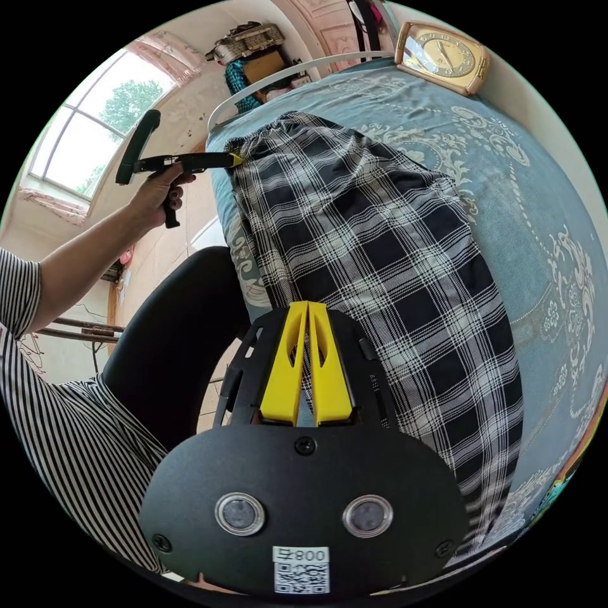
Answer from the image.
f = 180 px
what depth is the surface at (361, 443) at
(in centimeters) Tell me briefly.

Estimated at 4.5 cm.

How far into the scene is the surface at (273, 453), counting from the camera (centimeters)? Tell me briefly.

I'd say 4.2 cm.

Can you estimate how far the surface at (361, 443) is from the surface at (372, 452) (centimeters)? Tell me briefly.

0.5 cm or so.

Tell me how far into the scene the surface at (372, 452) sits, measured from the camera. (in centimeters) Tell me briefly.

It's roughly 4.2 cm from the lens.

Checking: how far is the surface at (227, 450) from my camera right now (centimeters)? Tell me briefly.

Approximately 4.1 cm.

